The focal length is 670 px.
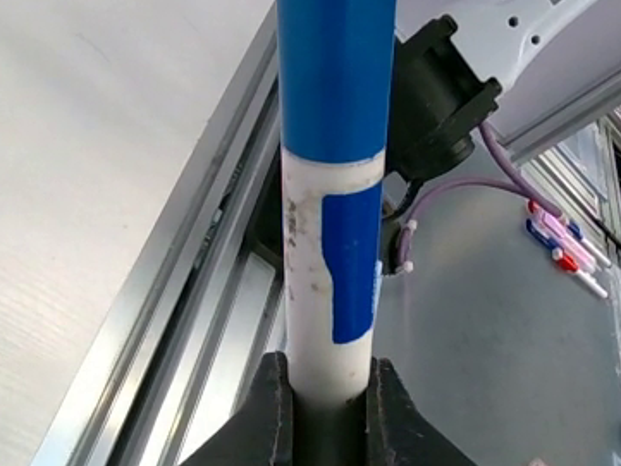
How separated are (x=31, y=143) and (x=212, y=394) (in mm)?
166

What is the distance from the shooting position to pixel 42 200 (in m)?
0.358

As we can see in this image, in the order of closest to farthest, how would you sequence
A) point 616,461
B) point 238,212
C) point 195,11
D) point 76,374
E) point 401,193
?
point 76,374
point 238,212
point 195,11
point 401,193
point 616,461

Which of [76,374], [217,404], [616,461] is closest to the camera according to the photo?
[76,374]

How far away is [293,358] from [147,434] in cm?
24.7

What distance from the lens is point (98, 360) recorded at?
33.6 centimetres

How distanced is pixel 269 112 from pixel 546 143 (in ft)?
1.339

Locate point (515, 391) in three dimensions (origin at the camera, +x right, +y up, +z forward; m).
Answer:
(0.183, -0.141, 0.579)

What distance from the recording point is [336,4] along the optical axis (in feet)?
0.256

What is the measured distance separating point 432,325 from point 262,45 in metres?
0.270

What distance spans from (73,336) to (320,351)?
0.838 ft

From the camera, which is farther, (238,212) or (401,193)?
(401,193)

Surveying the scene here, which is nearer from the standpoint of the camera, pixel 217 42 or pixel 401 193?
pixel 217 42

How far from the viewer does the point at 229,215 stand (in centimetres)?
45.3

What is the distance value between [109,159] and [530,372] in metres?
0.423

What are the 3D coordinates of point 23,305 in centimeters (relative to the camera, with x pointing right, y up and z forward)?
(-13.6, -3.5, 32.4)

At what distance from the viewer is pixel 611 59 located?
720mm

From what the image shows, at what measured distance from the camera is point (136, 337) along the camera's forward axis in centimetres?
35.8

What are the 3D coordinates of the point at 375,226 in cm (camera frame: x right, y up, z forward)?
(1.0, 0.1, 9.9)

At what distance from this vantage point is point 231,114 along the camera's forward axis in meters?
0.504

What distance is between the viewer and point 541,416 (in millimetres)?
588

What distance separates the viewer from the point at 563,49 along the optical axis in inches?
28.47

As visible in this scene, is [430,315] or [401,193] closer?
[430,315]
